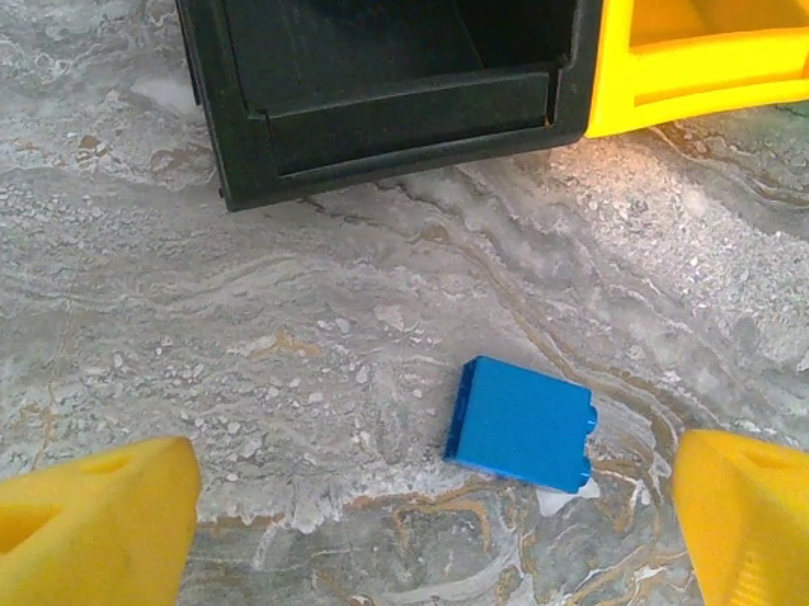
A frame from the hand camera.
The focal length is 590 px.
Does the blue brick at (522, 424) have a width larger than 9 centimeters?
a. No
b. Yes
a.
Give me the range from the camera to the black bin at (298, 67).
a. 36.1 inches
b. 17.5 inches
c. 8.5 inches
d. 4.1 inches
c.
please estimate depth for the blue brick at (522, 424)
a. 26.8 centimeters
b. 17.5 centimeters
b.
